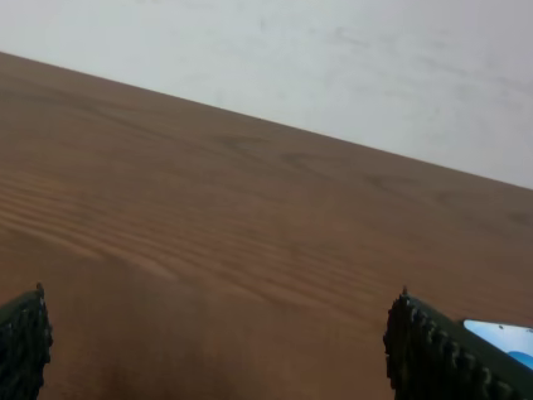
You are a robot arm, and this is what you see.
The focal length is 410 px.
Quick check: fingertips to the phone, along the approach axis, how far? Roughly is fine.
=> 17 centimetres
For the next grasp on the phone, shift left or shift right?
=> Right
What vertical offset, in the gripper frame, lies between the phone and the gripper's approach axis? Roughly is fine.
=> Down by 20 centimetres
